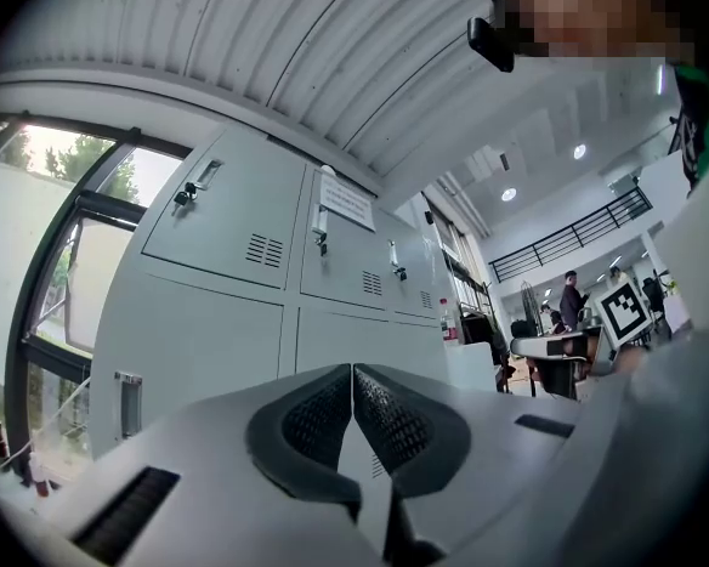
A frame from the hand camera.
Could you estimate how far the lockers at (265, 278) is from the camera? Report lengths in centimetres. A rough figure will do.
32 cm
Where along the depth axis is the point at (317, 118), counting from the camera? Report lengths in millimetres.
1132 mm
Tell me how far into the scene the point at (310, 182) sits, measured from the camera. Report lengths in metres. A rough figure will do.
0.49 m
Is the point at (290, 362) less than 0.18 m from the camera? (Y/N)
N
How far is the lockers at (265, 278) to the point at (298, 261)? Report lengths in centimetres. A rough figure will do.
8 cm
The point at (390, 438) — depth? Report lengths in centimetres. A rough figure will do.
7 cm
